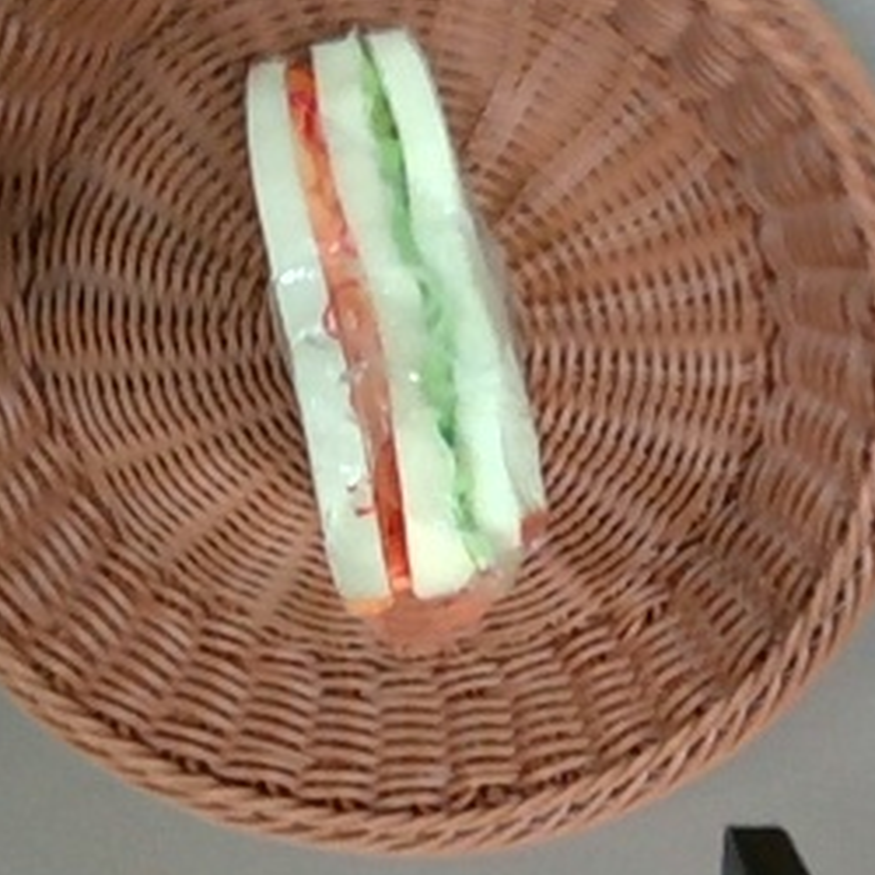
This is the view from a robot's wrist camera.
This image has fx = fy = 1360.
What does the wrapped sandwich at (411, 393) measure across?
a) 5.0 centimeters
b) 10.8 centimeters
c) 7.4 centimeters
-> a)
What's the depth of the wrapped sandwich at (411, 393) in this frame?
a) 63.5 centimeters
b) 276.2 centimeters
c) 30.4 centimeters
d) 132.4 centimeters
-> c)
